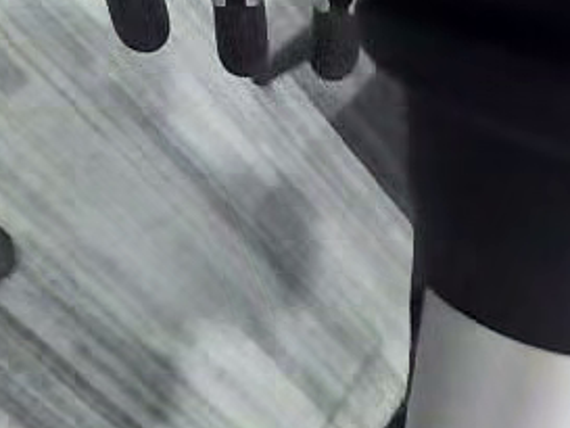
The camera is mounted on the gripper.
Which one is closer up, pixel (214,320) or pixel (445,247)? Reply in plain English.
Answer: Pixel (445,247) is in front.
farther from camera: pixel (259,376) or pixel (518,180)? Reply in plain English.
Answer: I'd go with pixel (259,376).
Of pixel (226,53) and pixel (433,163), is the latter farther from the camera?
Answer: No
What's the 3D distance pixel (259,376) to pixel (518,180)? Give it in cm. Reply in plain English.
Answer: Roughly 65.9 cm in a straight line.
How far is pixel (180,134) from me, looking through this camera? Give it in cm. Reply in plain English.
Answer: It's 65.1 cm away.
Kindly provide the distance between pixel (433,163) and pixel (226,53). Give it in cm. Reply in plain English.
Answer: Roughly 14.2 cm.
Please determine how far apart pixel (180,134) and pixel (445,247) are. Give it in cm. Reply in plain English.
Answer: Straight line: 60.2 cm.
